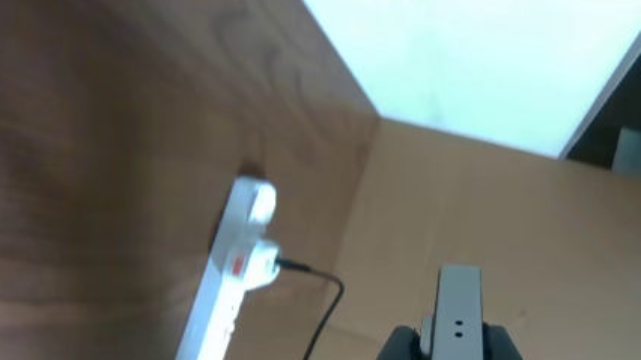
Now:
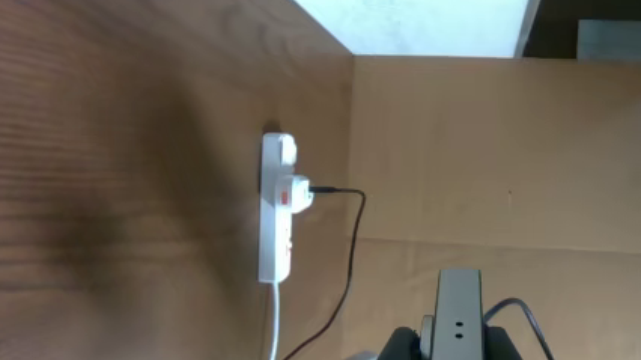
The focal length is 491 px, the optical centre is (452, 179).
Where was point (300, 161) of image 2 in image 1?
[275, 223]
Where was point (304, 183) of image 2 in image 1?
[271, 251]
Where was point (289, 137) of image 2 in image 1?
[270, 189]
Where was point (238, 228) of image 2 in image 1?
[161, 294]
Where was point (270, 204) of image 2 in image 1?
[217, 269]
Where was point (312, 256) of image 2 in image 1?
[265, 343]
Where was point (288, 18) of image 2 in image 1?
[311, 51]
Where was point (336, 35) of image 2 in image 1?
[365, 89]
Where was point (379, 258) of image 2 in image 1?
[351, 358]
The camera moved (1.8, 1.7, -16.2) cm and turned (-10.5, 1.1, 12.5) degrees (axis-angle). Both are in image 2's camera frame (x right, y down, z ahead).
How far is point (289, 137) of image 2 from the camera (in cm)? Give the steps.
Same point in image 1: (270, 189)
Lens distortion: small
Corrected for the turn = (270, 189) rotated by (10.5, -1.1, -12.5) degrees = (255, 140)
Shift in x = 255 − 289 = -34 px
Pixels from centre = 255 − 452 = -197 px
Depth = (focal length × move right − pixels from centre × move ahead) / shift = (491 × 1.8 − (-197) × (-16.2)) / (-34) = (883.8 − 3191.4) / (-34) = -2307.6 / (-34) = 67.9 cm
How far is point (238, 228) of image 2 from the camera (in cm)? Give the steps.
Same point in image 1: (161, 294)
Lens distortion: small
Corrected for the turn = (161, 294) rotated by (10.5, -1.1, -12.5) degrees = (181, 263)
Shift in x = 181 − 238 = -57 px
Pixels from centre = 181 − 452 = -271 px
Depth = (focal length × move right − pixels from centre × move ahead) / shift = (491 × 1.8 − (-271) × (-16.2)) / (-57) = (883.8 − 4390.2) / (-57) = -3506.4 / (-57) = 61.5 cm
